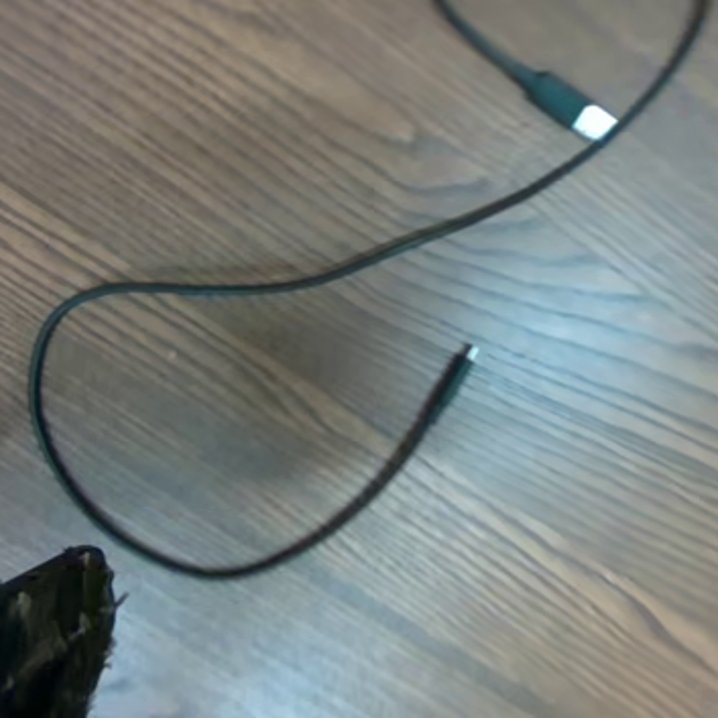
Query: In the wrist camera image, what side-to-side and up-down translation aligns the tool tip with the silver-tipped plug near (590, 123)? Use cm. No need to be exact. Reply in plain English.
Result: The offset is 7 centimetres to the right and 3 centimetres up.
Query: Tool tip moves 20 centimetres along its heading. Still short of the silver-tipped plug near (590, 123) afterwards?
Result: Yes
